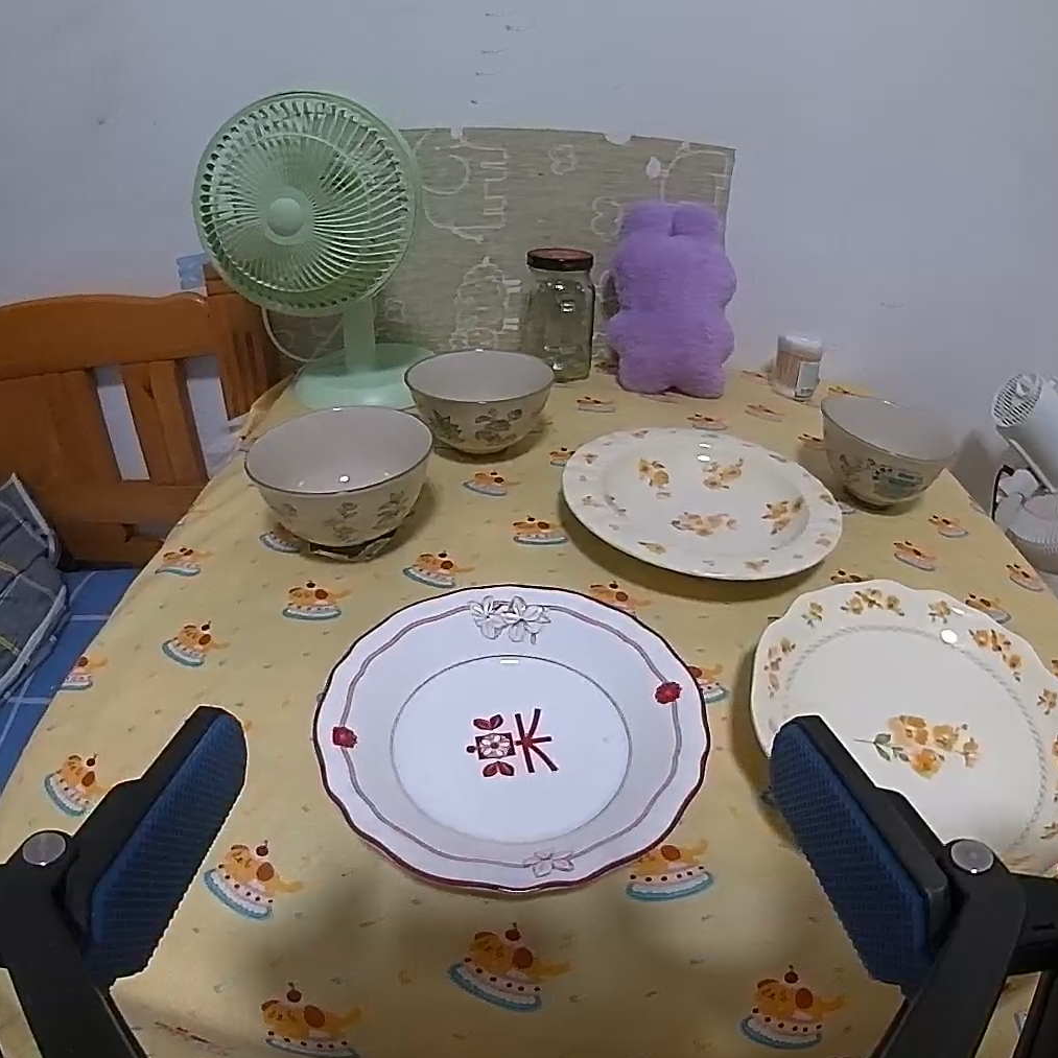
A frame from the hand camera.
Which way should the wrist camera pan, right or left, to push the green fan out of the image soonest?
A. left B. right
B
If the green fan slid sideways at a constant speed, which way, right or left, would get it out of the photo later?
A. right B. left
A
